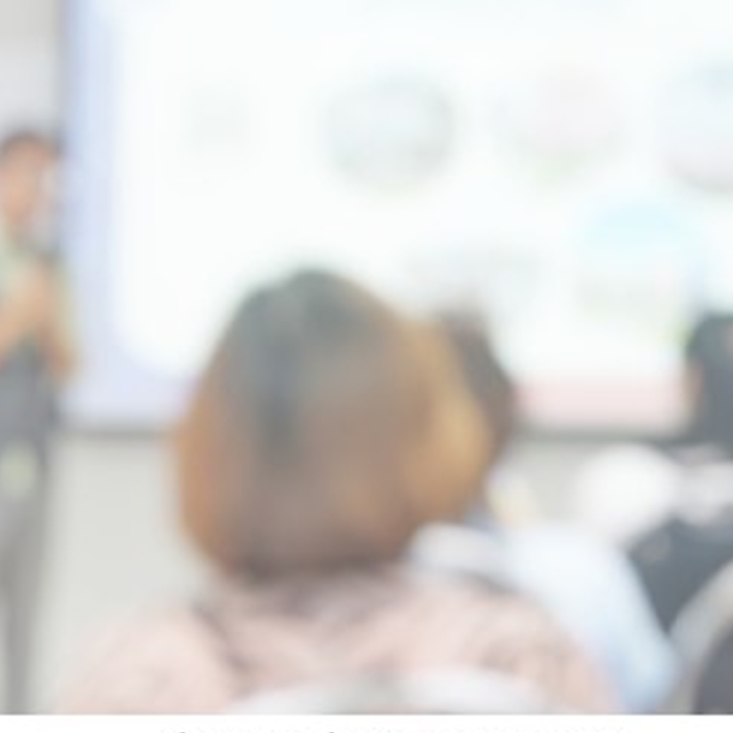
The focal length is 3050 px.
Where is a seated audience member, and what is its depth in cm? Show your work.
Position in the image: (326, 522)
Edge pixels: (314, 683), (338, 278)
Apparent span = √((338 - 314)² + (683 - 278)²) = 406 px
Real span ≈ 37.5 cm
Distance from the camera = focal length × real span / apparent span = 3050 × 37.5 / 406 = 281.7 cm
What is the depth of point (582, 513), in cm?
349.9
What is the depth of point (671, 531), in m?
3.487
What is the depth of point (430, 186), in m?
3.594
